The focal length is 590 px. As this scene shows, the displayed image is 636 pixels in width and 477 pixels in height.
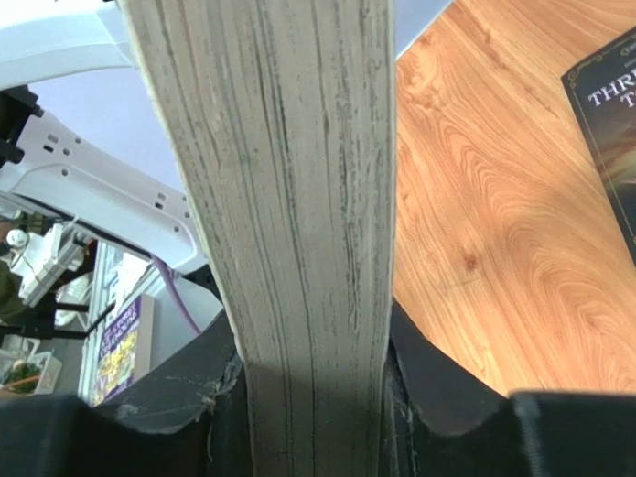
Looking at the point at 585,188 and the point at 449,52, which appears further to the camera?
the point at 449,52

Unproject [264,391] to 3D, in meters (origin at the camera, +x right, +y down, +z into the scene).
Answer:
(-0.009, 0.025, 0.097)

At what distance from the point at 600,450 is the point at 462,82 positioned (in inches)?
25.70

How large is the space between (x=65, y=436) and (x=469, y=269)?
1.669 feet

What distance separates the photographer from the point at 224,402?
78 millimetres

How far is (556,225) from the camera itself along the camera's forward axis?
1.557 ft

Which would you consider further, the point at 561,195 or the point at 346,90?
the point at 561,195

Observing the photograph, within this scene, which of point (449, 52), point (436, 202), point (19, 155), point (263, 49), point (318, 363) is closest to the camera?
point (263, 49)

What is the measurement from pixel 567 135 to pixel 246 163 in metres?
0.490

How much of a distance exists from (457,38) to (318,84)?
2.202 feet

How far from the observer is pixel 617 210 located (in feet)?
1.414

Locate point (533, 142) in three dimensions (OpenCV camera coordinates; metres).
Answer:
(0.196, -0.087, 0.531)

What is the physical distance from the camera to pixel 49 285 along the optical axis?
147.9 cm

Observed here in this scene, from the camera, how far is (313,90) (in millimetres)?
73

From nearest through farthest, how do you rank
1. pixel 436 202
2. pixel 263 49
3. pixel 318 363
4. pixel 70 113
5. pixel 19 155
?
pixel 263 49
pixel 318 363
pixel 19 155
pixel 436 202
pixel 70 113

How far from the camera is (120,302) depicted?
1.061 m

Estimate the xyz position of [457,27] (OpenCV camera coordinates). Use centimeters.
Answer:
(16.6, -25.1, 69.6)

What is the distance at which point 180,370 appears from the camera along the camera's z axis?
0.090m

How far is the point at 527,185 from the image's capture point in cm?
51.5

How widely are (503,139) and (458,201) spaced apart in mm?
73

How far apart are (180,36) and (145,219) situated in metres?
0.478

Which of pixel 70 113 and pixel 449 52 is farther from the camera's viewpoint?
pixel 70 113

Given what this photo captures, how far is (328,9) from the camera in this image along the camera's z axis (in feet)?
0.223
